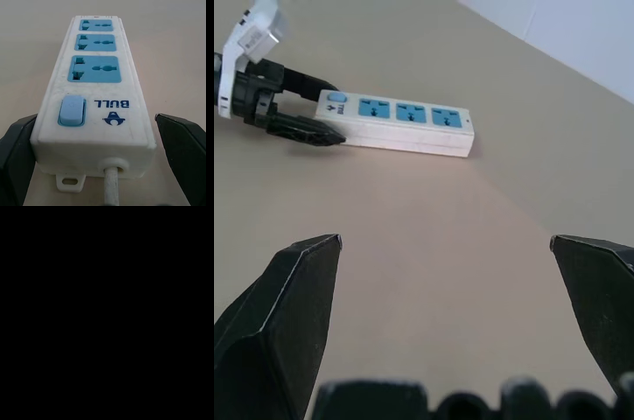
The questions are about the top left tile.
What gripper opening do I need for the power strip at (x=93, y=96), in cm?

approx. 5.7 cm

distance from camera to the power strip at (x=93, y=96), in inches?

approx. 3.5 in

